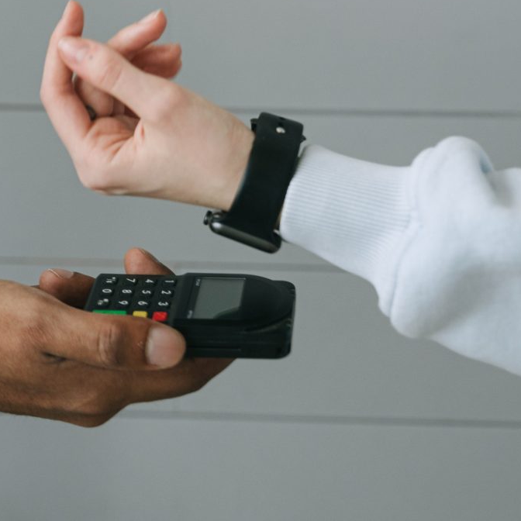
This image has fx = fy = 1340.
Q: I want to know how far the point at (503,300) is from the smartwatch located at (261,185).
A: Around 0.139 meters, point to point.
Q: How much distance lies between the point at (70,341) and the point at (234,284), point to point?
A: My estimate is 0.107 meters.
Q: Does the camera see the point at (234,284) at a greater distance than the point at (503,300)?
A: yep
